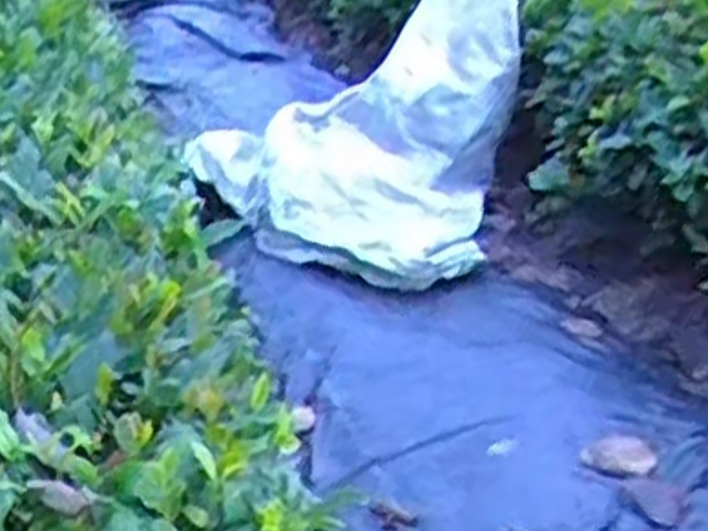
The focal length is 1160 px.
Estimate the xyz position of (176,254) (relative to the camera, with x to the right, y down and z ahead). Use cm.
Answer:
(-17.9, -1.1, 116.7)

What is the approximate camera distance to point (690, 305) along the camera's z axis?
1.44 meters

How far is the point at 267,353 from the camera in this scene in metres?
1.46

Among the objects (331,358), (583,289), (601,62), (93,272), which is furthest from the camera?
(601,62)

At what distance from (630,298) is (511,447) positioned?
0.46 metres

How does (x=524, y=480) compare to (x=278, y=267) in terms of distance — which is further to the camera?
(x=278, y=267)

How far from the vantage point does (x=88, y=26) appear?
1.89m

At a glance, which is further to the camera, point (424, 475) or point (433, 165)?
point (433, 165)

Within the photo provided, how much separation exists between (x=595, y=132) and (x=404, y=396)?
55.3cm

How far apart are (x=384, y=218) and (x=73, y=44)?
0.57m

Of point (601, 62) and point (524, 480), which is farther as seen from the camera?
point (601, 62)

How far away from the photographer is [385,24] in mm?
2344

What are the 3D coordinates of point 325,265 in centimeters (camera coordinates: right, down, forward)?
(-3.9, 0.0, 161.2)

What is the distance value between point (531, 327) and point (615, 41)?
0.56 metres

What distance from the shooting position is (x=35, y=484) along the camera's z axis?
0.74 meters

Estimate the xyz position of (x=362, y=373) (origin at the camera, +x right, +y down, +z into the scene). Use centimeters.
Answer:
(1.0, 12.9, 139.4)

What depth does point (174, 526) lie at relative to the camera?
72.5 centimetres

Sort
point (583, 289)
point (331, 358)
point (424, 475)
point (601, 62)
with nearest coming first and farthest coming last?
point (424, 475)
point (331, 358)
point (583, 289)
point (601, 62)

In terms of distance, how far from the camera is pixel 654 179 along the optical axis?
1.46 m

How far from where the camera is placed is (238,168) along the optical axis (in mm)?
1940

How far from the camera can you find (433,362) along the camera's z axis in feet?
4.62

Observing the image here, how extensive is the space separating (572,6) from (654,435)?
947 mm

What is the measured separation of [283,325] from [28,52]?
0.56m
